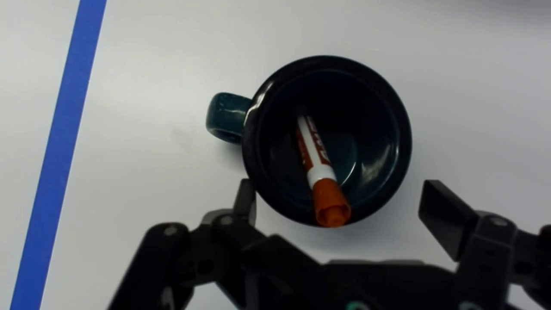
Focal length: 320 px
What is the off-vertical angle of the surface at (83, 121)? 90 deg
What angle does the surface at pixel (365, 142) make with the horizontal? 88 deg
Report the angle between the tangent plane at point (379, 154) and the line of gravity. 3 deg
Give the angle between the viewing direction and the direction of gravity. 6 deg
